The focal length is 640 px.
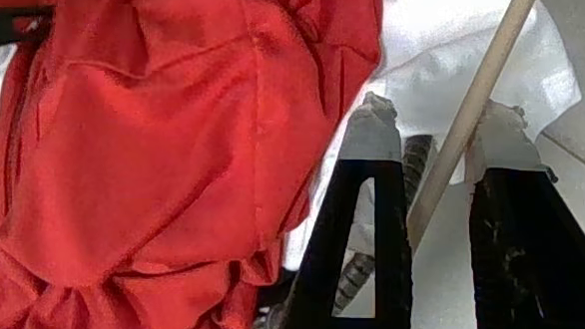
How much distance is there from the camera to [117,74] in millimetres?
295

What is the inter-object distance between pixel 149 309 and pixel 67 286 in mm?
37

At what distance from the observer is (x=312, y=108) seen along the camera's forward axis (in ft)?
0.902

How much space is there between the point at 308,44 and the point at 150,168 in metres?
0.086

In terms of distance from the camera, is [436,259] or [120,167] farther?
[436,259]

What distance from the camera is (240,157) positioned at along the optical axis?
0.923 feet

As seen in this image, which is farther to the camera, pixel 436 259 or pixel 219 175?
pixel 436 259

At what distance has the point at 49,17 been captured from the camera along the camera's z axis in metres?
0.318

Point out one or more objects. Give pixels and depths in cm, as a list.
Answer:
- white cloth (445, 4): 30.6 cm

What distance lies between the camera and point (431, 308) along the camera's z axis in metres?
0.639

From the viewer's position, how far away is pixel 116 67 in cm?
29.5

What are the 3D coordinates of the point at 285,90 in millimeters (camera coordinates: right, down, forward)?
(-2, -31, 274)

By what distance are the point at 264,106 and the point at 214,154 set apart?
1.17 inches

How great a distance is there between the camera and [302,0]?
11.81 inches

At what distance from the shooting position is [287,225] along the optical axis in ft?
0.954

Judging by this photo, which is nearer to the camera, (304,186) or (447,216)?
(304,186)

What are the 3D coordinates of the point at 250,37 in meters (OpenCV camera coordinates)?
(-0.017, -0.053, 0.276)

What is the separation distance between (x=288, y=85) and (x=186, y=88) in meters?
0.043
